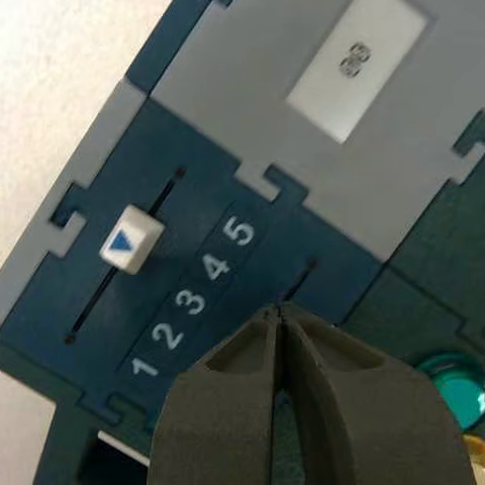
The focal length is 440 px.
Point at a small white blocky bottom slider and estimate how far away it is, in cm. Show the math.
Pixel: (136, 231)
Opposite edges: (116, 266), (147, 214)
Span in pixels = √((147 − 116)² + (266 − 214)²) = 61 px
Real span ≈ 1.9 cm
Depth = focal length × real span / span in pixels = 440 × 1.9 / 61 = 13.7 cm
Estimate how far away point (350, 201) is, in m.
0.152
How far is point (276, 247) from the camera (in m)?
0.152
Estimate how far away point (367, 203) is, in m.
0.152
